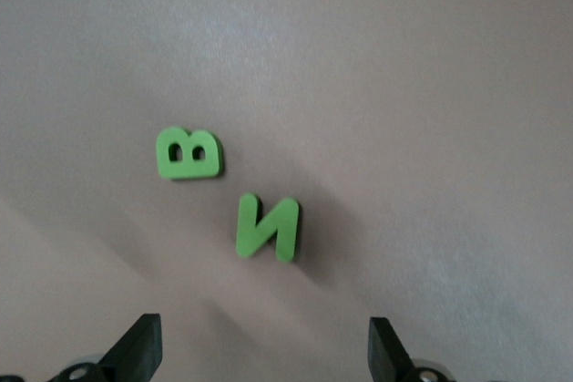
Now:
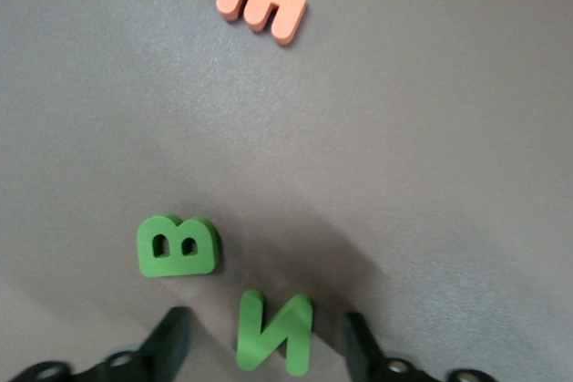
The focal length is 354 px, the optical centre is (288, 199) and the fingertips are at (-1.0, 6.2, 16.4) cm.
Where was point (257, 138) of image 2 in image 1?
[256, 65]
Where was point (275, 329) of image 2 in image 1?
[268, 222]
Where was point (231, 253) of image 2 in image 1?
[233, 162]
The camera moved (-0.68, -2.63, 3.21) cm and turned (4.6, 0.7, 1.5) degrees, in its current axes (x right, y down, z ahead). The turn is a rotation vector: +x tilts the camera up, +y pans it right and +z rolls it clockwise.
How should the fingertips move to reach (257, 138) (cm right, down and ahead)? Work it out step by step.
Same point in image 1: (256, 65)
Lens distortion: small
Without the rotation = (256, 65) rotated by (-4.6, -0.7, -1.5) degrees = (249, 97)
Disparity in y = 97 - 138 = -41 px
Pixels from centre = 97 - 199 = -102 px
Depth = (focal length * move down - pixels from centre * move ahead) / disparity = (354 * (-2.63) - (-102) * 3.21) / (-41) = (-931.02 - (-327.42)) / (-41) = -603.6 / (-41) = 14.7 cm
Right of the camera = (x - centre x) * depth / focal length = (257 - 288) * 14.7 / 354 = -1.3 cm
Down from the camera = (y - centre y) * depth / focal length = (138 - 199) * 14.7 / 354 = -2.5 cm
From the fingertips = (right, down, depth) - fingertips = (-1.3, -2.5, 14.7) - (-1.0, 6.2, 16.4) = (-0.3, -8.7, -1.7) cm
Would closing now pinch that exact spot? no
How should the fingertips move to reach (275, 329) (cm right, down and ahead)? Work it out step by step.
Same point in image 1: (268, 222)
Lens distortion: small
Without the rotation = (268, 222) rotated by (-4.6, -0.7, -1.5) degrees = (264, 251)
Disparity in y = 251 - 329 = -78 px
Pixels from centre = 251 - 199 = 52 px
Depth = (focal length * move down - pixels from centre * move ahead) / disparity = (354 * (-2.63) - 52 * 3.21) / (-78) = (-931.02 - 166.92) / (-78) = -1097.94 / (-78) = 14.1 cm
Right of the camera = (x - centre x) * depth / focal length = (275 - 288) * 14.1 / 354 = -0.5 cm
Down from the camera = (y - centre y) * depth / focal length = (329 - 199) * 14.1 / 354 = 5.2 cm
From the fingertips = (right, down, depth) - fingertips = (-0.5, 5.2, 14.1) - (-1.0, 6.2, 16.4) = (0.5, -1.0, -2.3) cm
Would closing now pinch that exact spot? maybe
